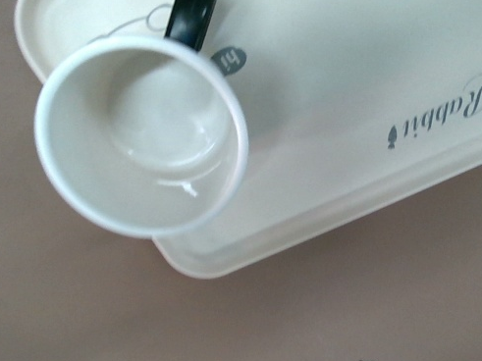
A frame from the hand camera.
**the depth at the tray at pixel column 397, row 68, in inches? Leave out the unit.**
10.2

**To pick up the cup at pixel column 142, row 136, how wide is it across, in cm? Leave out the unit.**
9.6

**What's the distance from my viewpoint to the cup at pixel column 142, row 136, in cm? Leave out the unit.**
25.7

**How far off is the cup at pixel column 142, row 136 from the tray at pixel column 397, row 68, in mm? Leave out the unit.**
180

